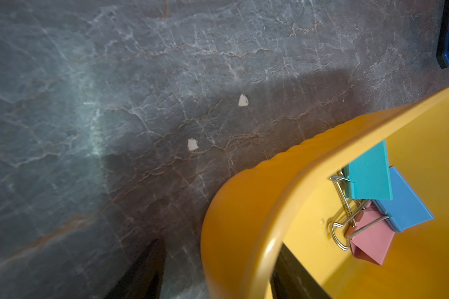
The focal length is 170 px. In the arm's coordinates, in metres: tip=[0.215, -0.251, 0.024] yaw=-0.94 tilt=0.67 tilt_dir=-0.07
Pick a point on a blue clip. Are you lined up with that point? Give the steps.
Blue clip: pixel (407, 212)
Spot straight below the gripper: (207, 237)
Error right in the picture ≈ 0.204 m
Error up in the picture ≈ -0.009 m (measured parallel to the ground, though from here the point appears above the landing spot)
Picture right, in the arm's axes = (cos(yaw), sin(yaw)) = (cos(-0.94), sin(-0.94)) = (0.590, -0.808)
Picture up, in the arm's axes = (-sin(yaw), cos(yaw)) = (0.808, 0.590)
Move = error right · picture right + error up · picture up = 0.204 · (0.590, -0.808) + (-0.009) · (0.808, 0.590) = (0.113, -0.170) m
Target = tip + move = (0.215, -0.251) + (0.113, -0.170) = (0.328, -0.421) m
Distance to move = √(0.113² + (-0.170)²) = 0.204 m
Lined up (within 0.02 m)? 0.204 ≥ 0.02, so no
